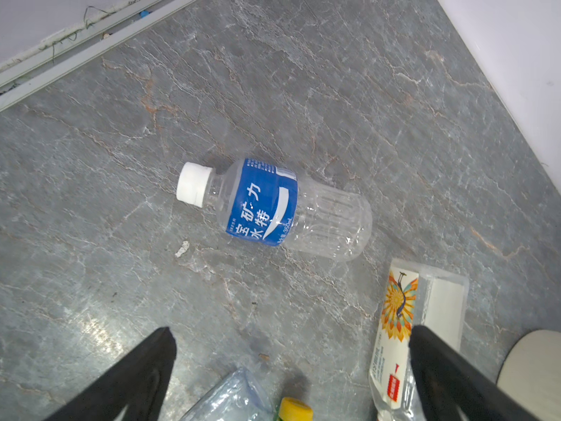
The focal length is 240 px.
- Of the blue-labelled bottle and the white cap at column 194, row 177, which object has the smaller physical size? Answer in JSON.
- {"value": "white cap"}
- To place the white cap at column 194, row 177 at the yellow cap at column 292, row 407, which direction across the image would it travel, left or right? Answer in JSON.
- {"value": "right"}
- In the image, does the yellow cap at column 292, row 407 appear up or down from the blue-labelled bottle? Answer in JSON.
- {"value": "down"}
